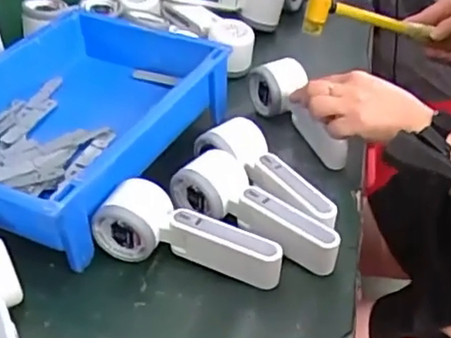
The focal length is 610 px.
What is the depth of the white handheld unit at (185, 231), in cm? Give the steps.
Edge pixels: (101, 204), (273, 288)
Actual size ≈ 16.8 cm
Size in the image = √((273 − 101)² + (288 − 204)²) = 191 px
Depth = focal length × actual size ÷ size in the image = 610 × 16.8 ÷ 191 = 53.7 cm
